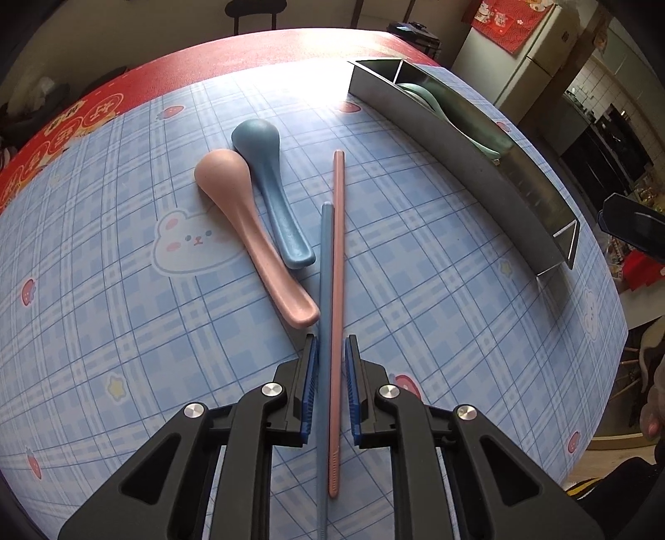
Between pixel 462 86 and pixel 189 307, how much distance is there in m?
0.50

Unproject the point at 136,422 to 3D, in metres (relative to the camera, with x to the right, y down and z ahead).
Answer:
(-0.108, 0.081, 0.094)

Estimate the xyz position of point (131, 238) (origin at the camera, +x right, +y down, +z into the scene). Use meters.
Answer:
(-0.133, -0.025, 0.131)

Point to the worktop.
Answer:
(125, 332)

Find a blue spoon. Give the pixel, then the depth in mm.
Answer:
(269, 186), 151 mm

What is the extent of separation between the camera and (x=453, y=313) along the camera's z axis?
5.82 inches

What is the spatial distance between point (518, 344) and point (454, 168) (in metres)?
0.15

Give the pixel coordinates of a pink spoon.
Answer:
(249,232)

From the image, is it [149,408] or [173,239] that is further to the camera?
[173,239]

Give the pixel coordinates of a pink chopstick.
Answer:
(337, 266)

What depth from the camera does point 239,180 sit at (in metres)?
0.14

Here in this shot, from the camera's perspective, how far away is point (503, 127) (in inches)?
10.81

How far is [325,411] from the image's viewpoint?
0.12 m

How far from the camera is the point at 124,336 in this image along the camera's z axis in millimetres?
110

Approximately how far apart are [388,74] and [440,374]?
313 mm

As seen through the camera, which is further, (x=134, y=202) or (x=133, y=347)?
(x=134, y=202)

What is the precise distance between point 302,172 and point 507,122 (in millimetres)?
375

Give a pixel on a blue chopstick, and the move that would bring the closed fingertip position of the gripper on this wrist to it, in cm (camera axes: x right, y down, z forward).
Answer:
[325,290], offset (-0.2, -2.7, 0.9)

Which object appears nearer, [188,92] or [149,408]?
[149,408]

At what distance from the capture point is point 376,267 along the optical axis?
0.494 feet

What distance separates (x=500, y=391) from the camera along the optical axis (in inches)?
5.25

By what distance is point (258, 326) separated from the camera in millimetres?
128
